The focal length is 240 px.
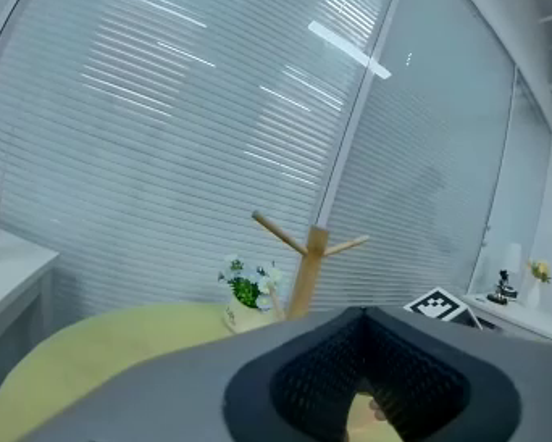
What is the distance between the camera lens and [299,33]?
624 millimetres

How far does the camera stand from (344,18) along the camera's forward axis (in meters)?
0.636

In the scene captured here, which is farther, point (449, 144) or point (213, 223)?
point (449, 144)

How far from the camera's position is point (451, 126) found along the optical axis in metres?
0.835

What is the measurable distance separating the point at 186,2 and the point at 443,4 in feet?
3.603

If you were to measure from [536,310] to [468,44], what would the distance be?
1618mm

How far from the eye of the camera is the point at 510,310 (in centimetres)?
88.0

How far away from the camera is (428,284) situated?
3.263ft

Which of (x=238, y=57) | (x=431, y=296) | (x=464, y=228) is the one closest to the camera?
(x=431, y=296)

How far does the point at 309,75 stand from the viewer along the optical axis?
0.665 meters

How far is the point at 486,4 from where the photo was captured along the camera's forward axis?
71.3 cm

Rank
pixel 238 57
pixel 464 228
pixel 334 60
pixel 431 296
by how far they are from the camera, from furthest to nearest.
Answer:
pixel 464 228
pixel 334 60
pixel 238 57
pixel 431 296

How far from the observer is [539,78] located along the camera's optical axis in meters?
0.972

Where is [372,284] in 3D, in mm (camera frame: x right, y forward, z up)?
(360, 894, -259)

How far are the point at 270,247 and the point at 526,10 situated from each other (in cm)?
254.2

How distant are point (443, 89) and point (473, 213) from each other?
684mm

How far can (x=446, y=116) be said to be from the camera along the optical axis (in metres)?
0.819

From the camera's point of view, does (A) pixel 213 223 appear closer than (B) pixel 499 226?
Yes

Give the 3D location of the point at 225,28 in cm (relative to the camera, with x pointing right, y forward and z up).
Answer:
(-17.5, 57.6, 51.4)

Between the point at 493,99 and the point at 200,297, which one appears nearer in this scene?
the point at 200,297

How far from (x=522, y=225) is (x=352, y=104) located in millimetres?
1694

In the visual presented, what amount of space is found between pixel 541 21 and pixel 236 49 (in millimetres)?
2457

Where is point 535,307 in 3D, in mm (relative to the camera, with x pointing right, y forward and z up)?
(1477, 899, -605)
